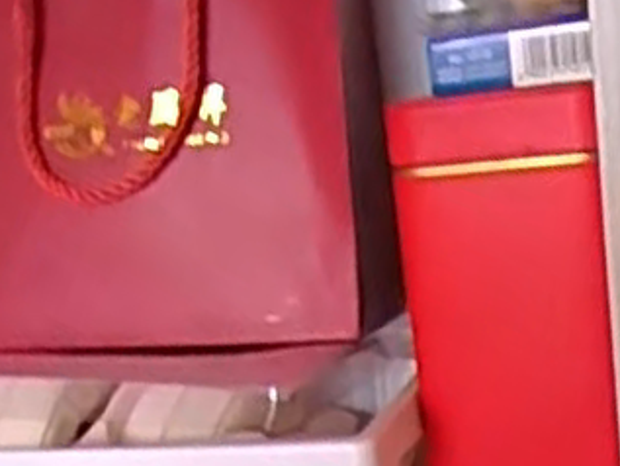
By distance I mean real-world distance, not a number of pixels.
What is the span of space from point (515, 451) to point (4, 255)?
193 mm

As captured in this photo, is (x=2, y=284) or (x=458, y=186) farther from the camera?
(x=2, y=284)

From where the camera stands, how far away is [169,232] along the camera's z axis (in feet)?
1.52

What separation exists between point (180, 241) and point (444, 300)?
99 millimetres

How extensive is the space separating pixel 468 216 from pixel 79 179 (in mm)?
142

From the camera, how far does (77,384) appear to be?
1.505 ft

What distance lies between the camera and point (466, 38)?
0.41m

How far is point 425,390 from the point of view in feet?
1.42

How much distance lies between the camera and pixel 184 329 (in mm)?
467

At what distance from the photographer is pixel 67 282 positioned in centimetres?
46.6

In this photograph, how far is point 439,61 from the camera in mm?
413

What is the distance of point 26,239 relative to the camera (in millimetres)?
467

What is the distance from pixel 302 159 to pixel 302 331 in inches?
2.38

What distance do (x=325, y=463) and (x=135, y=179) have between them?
131 millimetres

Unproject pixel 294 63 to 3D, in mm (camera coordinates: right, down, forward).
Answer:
(-5, -57, 442)

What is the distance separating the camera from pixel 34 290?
0.47 meters

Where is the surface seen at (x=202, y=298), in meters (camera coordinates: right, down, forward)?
(-0.038, 0.023, 0.466)

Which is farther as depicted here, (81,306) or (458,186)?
(81,306)

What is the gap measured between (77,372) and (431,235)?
140mm

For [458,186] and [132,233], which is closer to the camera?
[458,186]

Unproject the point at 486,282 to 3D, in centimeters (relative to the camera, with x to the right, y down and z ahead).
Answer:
(5.7, 1.6, 42.2)
